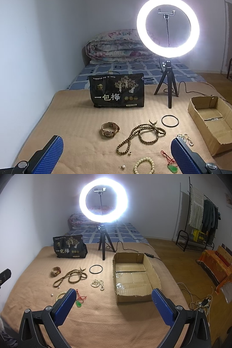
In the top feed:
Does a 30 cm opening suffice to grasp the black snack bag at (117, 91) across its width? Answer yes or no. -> Yes
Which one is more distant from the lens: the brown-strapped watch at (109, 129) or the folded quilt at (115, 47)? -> The folded quilt
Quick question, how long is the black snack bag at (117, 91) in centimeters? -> About 23.6 cm
